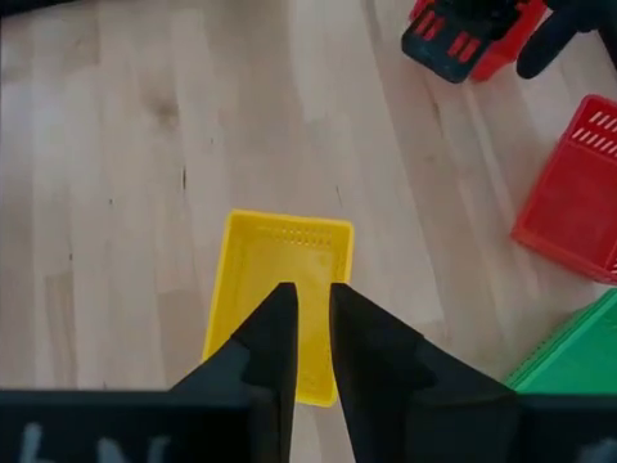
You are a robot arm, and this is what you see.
Is distance camera to the green basket at (x=603, y=341) smaller than 0.7 metres?
=> yes
Work out how far the point at (x=89, y=238) is from the camera's viewpoint. Use metres. Roughly is fine.
=> 0.45 metres
What is the direct line distance between the point at (x=27, y=359) and the point at (x=286, y=329) (metres)? Roughly is fine.
=> 0.47 metres
Between the point at (x=131, y=418) and the green basket at (x=603, y=341), what's the distance (metres)? Roughly is fine.
=> 0.47 metres
Order the point at (x=131, y=418) and the point at (x=286, y=329) by distance to the camera: which is closest?
=> the point at (x=131, y=418)
Nearer to camera: the point at (x=27, y=359), or the point at (x=589, y=427)?
=> the point at (x=589, y=427)
What's the depth of the point at (x=315, y=367) in this frame (metres)? Roughly is fine.
=> 0.40 metres
